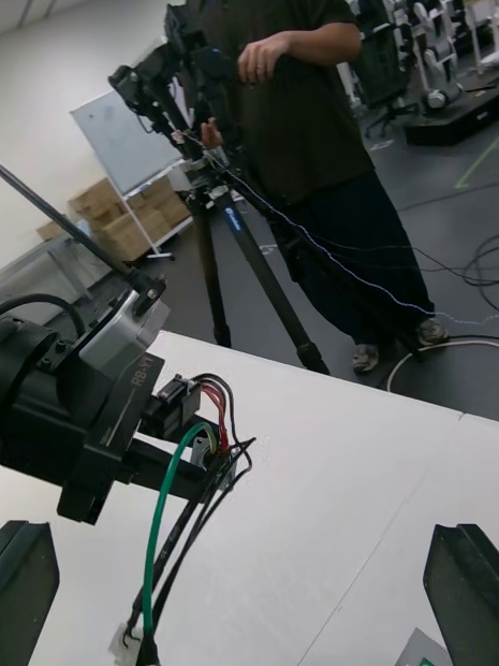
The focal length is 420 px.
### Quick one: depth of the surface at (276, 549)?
481 mm

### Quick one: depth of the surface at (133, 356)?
220 mm

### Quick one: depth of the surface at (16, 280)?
4398 mm

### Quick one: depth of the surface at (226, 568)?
490 mm

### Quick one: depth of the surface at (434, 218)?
2575 mm

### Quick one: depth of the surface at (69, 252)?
4782 mm

